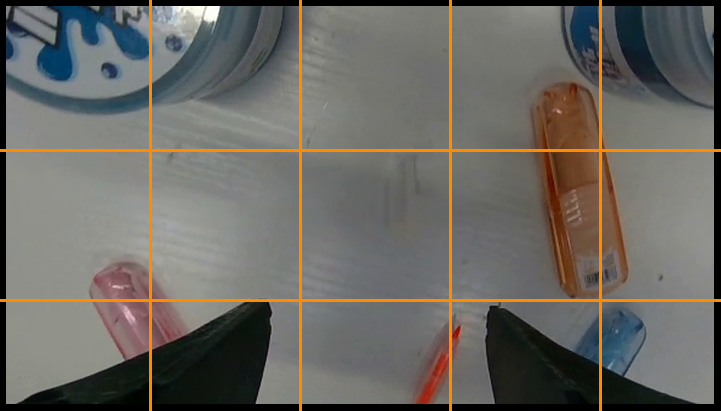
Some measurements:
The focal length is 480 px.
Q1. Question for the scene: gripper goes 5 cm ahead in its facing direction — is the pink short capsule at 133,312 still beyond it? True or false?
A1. False

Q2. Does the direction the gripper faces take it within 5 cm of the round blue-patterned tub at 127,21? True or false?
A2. False

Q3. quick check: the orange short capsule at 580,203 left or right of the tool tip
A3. Right

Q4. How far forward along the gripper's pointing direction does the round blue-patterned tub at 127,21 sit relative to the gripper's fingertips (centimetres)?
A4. Approx. 1.7 cm

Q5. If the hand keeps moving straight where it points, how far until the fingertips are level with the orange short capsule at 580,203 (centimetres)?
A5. Approx. 4.8 cm

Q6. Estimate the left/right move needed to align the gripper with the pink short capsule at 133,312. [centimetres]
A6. Left: 9.7 cm

